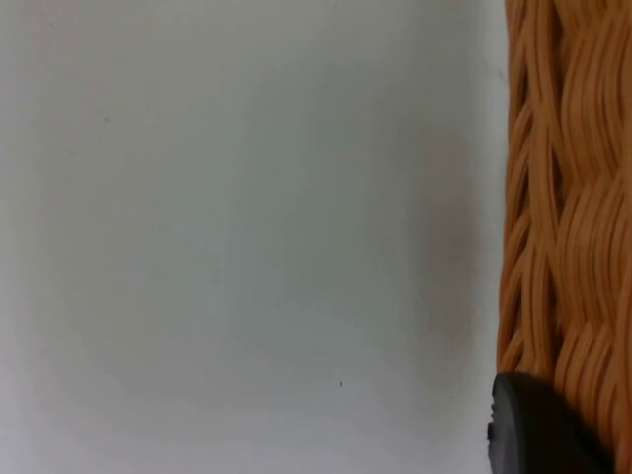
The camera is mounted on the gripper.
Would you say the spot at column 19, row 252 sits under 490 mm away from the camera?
yes
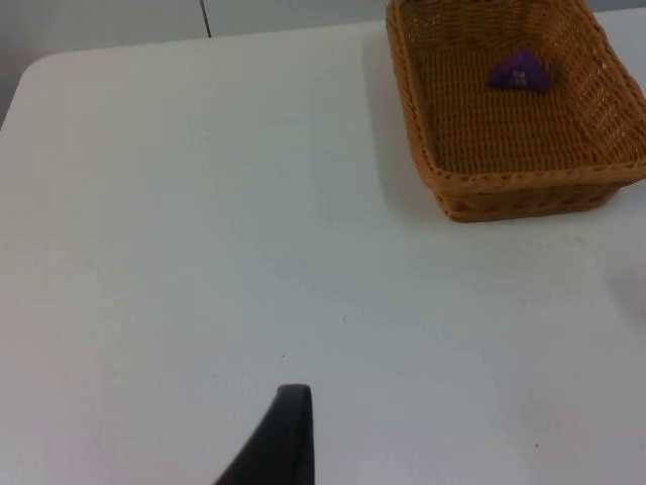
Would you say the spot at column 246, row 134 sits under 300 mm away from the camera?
no
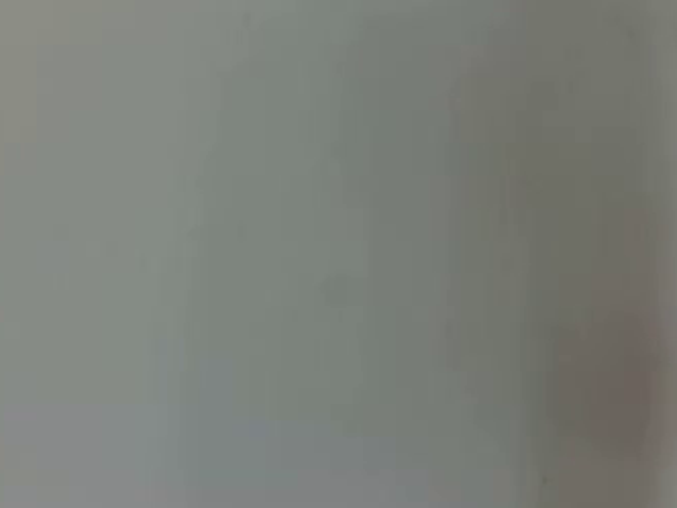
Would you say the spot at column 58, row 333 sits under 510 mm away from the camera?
yes
